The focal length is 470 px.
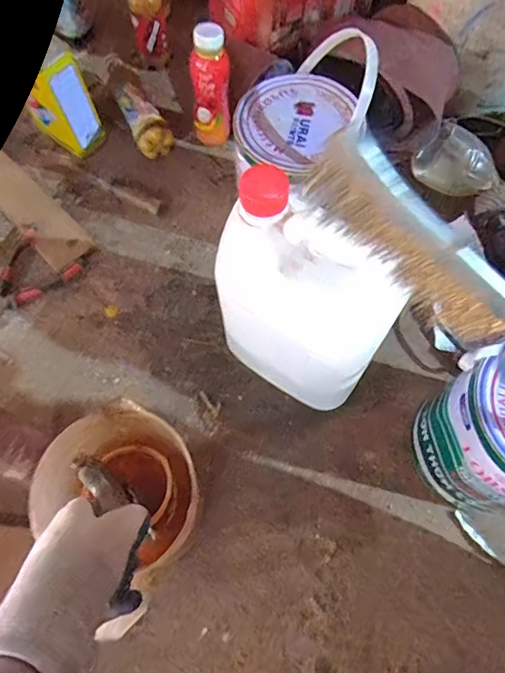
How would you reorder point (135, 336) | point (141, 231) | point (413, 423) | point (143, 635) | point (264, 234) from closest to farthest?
point (264, 234) → point (143, 635) → point (413, 423) → point (135, 336) → point (141, 231)

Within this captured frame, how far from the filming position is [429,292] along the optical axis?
0.239 metres

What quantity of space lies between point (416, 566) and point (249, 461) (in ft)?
0.757

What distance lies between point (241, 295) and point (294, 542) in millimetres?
309

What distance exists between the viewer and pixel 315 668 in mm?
518

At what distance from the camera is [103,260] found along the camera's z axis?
71.6 centimetres

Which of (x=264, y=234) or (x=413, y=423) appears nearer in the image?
(x=264, y=234)

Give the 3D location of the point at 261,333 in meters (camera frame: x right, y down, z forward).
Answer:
(0.010, -0.003, 0.490)

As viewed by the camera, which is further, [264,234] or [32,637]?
[264,234]

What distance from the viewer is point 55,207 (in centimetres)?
73.6

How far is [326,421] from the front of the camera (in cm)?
61.5

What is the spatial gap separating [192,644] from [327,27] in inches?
36.93

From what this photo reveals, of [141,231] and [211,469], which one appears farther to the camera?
[141,231]

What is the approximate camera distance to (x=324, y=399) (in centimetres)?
56.4

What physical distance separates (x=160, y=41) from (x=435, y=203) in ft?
1.831

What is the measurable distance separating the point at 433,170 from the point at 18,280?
2.120 ft

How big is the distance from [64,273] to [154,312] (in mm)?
151

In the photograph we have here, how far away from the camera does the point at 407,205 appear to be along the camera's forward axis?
0.200 m

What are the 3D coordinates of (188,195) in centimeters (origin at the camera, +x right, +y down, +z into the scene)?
(-10.4, -22.9, 76.8)

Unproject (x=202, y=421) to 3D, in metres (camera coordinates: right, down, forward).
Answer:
(-0.066, 0.113, 0.625)

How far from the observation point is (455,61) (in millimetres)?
735

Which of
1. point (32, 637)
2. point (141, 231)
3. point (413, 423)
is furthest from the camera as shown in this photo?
point (141, 231)

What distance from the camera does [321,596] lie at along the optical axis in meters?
0.543
